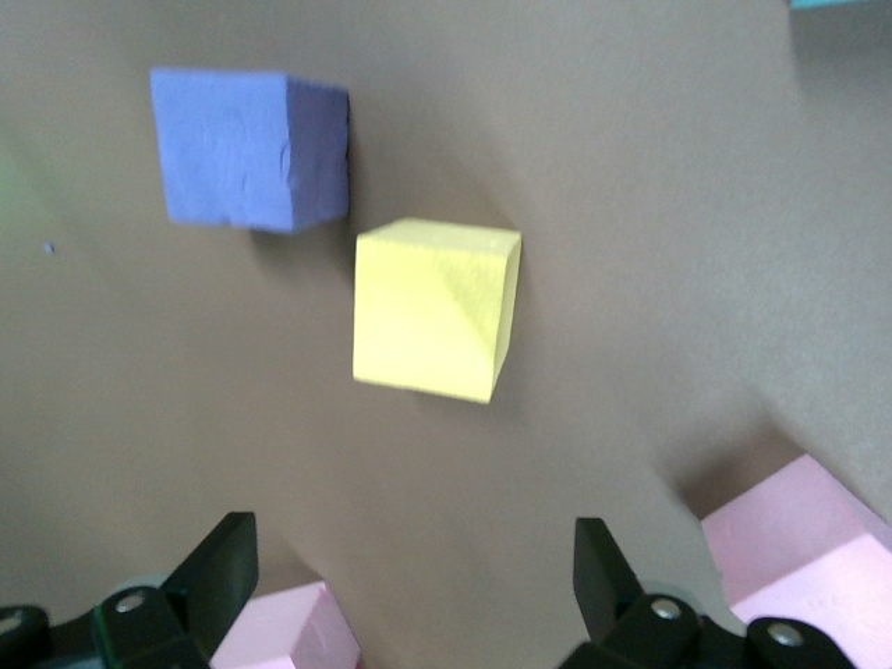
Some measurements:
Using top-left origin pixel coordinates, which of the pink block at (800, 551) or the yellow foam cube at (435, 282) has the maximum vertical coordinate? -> The pink block
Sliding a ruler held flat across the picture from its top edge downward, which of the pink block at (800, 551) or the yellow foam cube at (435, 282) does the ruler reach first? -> The yellow foam cube
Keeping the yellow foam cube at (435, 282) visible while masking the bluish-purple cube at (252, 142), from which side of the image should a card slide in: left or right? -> Left
